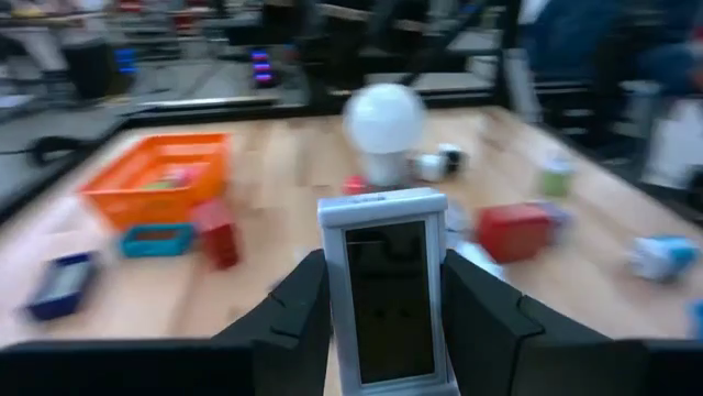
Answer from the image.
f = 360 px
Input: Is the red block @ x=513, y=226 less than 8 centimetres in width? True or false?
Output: True
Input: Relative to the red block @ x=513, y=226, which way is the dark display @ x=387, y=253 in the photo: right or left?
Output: left
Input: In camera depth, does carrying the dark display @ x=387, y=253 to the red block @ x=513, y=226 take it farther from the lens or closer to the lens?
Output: farther
